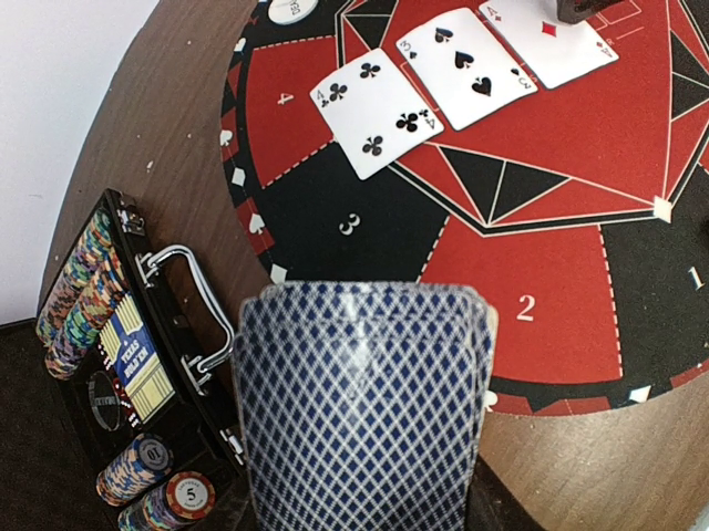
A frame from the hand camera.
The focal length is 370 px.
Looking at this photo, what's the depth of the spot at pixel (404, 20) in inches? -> 8.9 inches
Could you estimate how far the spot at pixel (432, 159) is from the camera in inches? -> 8.5 inches
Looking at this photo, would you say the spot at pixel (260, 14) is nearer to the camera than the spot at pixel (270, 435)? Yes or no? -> no
